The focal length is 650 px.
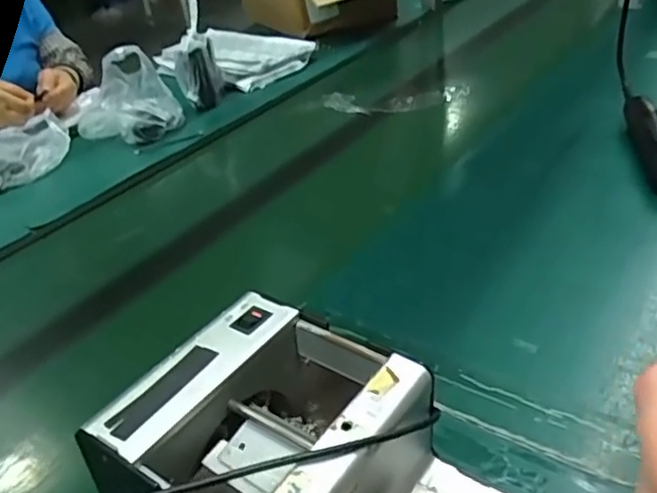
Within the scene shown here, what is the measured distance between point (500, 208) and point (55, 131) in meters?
0.72

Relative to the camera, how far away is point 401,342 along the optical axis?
547 mm

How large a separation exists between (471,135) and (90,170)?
588 mm

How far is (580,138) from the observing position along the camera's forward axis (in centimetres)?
92.8

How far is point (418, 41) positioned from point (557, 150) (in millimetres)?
623

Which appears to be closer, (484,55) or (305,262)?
(305,262)

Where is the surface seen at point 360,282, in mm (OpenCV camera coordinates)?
(61, 68, 1225)

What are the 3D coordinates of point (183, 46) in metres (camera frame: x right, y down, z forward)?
(-0.244, -0.337, 1.090)

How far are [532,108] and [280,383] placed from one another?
2.376 ft

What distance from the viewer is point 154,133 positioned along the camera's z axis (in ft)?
3.32

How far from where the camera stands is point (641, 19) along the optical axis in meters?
1.28

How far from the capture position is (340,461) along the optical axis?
0.28m

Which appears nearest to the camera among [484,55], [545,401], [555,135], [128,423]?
[128,423]

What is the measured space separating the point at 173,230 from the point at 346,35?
624 mm

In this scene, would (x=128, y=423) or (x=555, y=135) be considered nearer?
(x=128, y=423)

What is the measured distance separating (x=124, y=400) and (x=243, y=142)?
0.87 m

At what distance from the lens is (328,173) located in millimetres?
1103

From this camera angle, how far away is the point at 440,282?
3.904ft

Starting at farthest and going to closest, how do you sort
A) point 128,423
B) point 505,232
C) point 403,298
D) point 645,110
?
point 403,298, point 505,232, point 645,110, point 128,423

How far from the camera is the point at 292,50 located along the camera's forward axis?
1.25 meters

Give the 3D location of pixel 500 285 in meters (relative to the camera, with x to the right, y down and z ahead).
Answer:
(0.313, 0.071, 1.175)

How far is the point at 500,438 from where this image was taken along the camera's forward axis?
0.46 m

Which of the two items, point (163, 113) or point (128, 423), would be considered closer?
point (128, 423)
